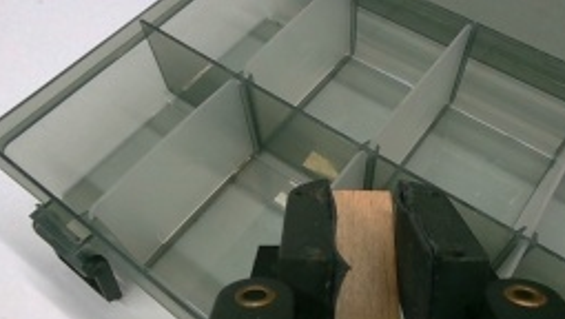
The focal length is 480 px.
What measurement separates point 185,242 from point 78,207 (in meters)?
0.044

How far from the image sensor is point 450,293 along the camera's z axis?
7.1 centimetres

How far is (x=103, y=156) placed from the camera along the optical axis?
191 millimetres

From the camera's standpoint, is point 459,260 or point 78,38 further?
point 78,38

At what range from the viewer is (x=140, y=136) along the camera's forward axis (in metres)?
0.198

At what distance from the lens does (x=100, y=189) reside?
0.607ft

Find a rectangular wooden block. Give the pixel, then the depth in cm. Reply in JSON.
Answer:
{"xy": [366, 275], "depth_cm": 9.2}

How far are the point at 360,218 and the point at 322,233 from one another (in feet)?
0.064

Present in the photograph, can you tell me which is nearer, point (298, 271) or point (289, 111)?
point (298, 271)

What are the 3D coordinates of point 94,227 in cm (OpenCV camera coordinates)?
(-4.9, 1.8, 12.9)

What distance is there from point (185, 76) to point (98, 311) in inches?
3.43

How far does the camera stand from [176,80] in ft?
0.633

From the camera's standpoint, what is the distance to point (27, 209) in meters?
0.185

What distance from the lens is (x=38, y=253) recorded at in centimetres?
17.4

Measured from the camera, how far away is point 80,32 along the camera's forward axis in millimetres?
239

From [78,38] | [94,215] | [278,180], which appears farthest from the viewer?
[78,38]

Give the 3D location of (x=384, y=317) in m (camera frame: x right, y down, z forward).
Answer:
(0.019, 0.030, 0.087)

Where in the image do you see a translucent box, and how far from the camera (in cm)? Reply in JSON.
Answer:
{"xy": [187, 160], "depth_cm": 15.3}

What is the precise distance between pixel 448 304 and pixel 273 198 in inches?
4.29
